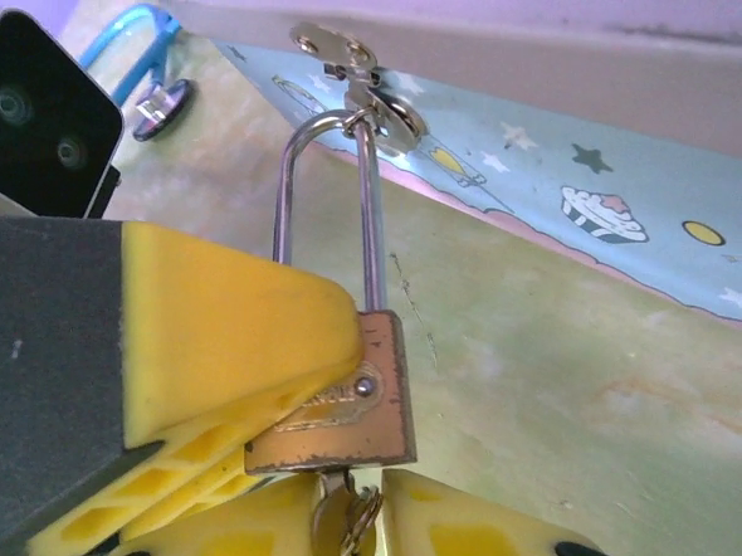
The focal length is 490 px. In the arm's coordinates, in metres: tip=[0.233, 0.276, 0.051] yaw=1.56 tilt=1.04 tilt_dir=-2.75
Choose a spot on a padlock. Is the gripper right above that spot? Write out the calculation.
Padlock: pixel (355, 424)
Going straight down, the gripper lands at: (352, 494)
Offset right in the picture ≈ 0.011 m
Offset up in the picture ≈ 0.008 m
Picture right, in the arm's axes = (cos(yaw), sin(yaw)) = (cos(1.56), sin(1.56)) = (0.011, 1.000)
Picture up, in the arm's axes = (-sin(yaw), cos(yaw)) = (-1.000, 0.011)
Move = offset right · picture right + offset up · picture up = 0.011 · (0.011, 1.000) + 0.008 · (-1.000, 0.011) = (-0.008, 0.011) m
Target = tip + move = (0.233, 0.276) + (-0.008, 0.011) = (0.225, 0.287) m
Distance to move = √((-0.008)² + 0.011²) = 0.014 m
Lined up (within 0.02 m)? 0.014 < 0.02, so yes
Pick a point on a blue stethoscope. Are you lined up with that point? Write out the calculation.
Blue stethoscope: pixel (161, 103)
Going straight down, the gripper lands at: (352, 494)
Offset right in the picture ≈ -0.135 m
Offset up in the picture ≈ 0.219 m
Picture right, in the arm's axes = (cos(yaw), sin(yaw)) = (cos(1.56), sin(1.56)) = (0.011, 1.000)
Picture up, in the arm's axes = (-sin(yaw), cos(yaw)) = (-1.000, 0.011)
Move = offset right · picture right + offset up · picture up = -0.135 · (0.011, 1.000) + 0.219 · (-1.000, 0.011) = (-0.220, -0.133) m
Target = tip + move = (0.233, 0.276) + (-0.220, -0.133) = (0.013, 0.143) m
Distance to move = √((-0.220)² + (-0.133)²) = 0.257 m
Lined up (within 0.02 m)? 0.257 ≥ 0.02, so no
